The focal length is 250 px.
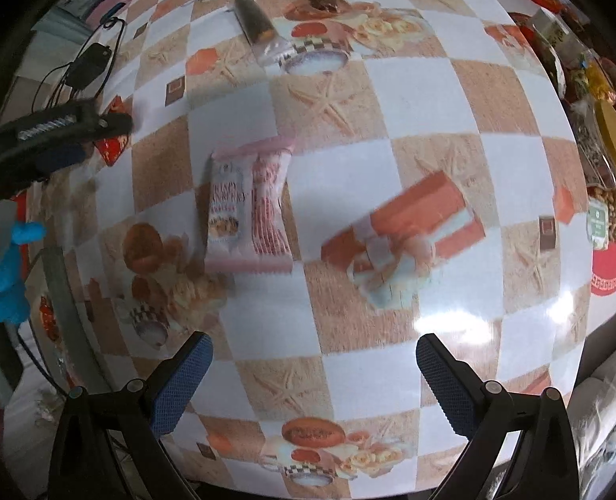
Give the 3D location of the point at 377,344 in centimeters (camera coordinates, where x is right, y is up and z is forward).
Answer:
(4.4, -5.9, 14.3)

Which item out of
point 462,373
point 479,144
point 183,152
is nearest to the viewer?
point 462,373

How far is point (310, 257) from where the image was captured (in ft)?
0.47

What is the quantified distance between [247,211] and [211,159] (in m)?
0.05

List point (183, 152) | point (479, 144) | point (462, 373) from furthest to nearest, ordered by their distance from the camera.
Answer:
1. point (183, 152)
2. point (479, 144)
3. point (462, 373)

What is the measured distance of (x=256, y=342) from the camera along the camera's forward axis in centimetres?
15.6

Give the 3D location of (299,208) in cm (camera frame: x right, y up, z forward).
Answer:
(-0.5, 2.4, 14.1)

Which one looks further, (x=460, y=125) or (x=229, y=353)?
(x=229, y=353)

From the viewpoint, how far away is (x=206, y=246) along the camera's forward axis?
15.3cm

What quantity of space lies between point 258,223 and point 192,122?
9.4 centimetres

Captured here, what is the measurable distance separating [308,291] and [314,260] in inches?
0.77

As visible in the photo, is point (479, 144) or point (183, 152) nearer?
point (479, 144)

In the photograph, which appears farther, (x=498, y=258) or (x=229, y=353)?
(x=229, y=353)

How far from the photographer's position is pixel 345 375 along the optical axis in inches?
5.85

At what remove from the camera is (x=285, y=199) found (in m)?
0.14

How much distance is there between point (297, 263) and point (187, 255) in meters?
0.08

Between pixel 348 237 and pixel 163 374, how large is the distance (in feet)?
0.38

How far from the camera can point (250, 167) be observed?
14.3 cm

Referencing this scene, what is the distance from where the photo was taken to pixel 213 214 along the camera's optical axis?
5.80 inches

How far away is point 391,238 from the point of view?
0.14 m

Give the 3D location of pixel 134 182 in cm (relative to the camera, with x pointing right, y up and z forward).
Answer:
(-14.2, 5.7, 15.9)

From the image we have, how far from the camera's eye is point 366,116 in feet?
0.42

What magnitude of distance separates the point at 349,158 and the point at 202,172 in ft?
0.31
